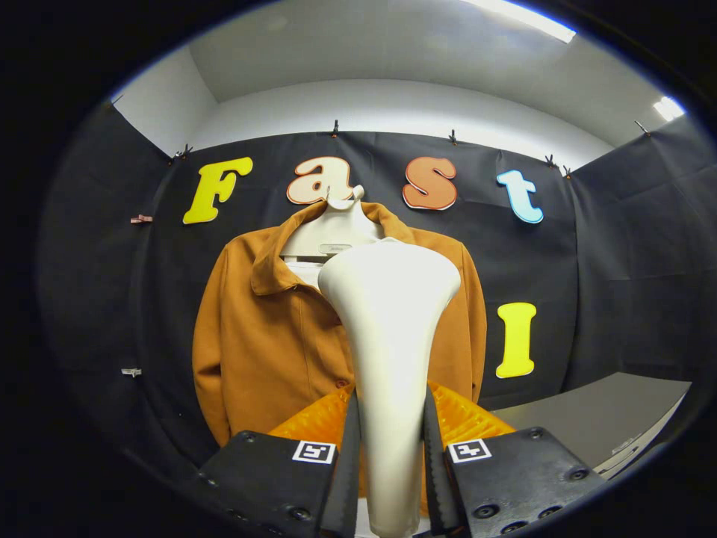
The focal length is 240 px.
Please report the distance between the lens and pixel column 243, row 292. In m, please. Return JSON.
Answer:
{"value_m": 0.306}
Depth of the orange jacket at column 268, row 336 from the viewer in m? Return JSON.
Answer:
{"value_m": 0.283}
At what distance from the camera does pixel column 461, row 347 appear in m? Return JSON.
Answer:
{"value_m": 0.261}
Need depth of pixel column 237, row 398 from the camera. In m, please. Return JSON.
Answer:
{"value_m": 0.255}
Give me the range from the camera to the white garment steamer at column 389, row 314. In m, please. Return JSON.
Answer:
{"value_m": 0.118}
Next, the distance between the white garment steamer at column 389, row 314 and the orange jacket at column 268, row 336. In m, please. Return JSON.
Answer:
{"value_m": 0.222}
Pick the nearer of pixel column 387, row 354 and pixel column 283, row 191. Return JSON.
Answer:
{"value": "pixel column 387, row 354"}
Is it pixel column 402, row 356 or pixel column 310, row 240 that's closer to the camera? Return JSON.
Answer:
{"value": "pixel column 402, row 356"}
